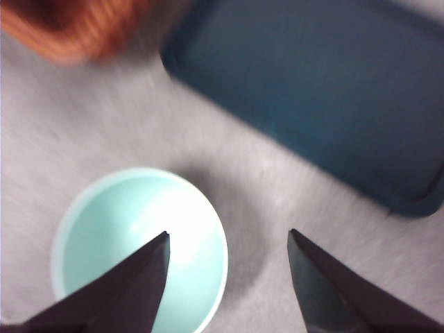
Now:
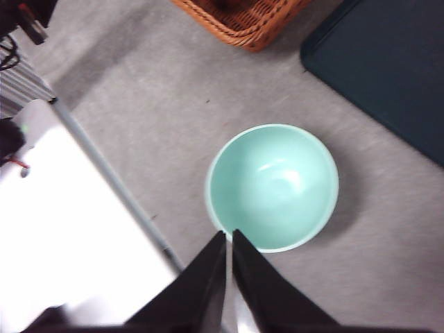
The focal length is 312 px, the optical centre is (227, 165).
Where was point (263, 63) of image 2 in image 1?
[119, 75]
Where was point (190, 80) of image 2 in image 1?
[25, 110]
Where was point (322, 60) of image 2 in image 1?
[191, 64]
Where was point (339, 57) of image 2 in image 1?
[211, 58]
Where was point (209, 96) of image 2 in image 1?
[55, 129]
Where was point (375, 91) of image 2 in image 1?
[259, 99]
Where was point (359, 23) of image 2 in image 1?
[228, 12]
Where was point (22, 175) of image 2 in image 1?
out of view
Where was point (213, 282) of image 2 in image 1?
on the gripper
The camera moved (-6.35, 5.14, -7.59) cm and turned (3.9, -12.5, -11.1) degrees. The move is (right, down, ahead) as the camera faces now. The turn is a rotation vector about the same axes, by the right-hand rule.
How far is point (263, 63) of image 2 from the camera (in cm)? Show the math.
In image 1: (119, 75)
Lens distortion: small
Corrected for the turn = (119, 75) rotated by (-3.9, 12.5, 11.1) degrees = (208, 89)
Parallax in x = 208 - 263 = -55 px
Pixels from centre = 208 - 227 = -19 px
Depth = (focal length * move right - pixels from centre * move ahead) / parallax = (312 * (-6.35) - (-19) * (-7.59)) / (-55) = (-1981.2 - 144.21) / (-55) = -2125.41 / (-55) = 38.6 cm
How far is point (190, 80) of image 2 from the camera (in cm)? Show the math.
In image 1: (25, 110)
Lens distortion: small
Corrected for the turn = (25, 110) rotated by (-3.9, 12.5, 11.1) degrees = (123, 109)
Parallax in x = 123 - 190 = -67 px
Pixels from centre = 123 - 227 = -104 px
Depth = (focal length * move right - pixels from centre * move ahead) / parallax = (312 * (-6.35) - (-104) * (-7.59)) / (-67) = (-1981.2 - 789.36) / (-67) = -2770.56 / (-67) = 41.4 cm
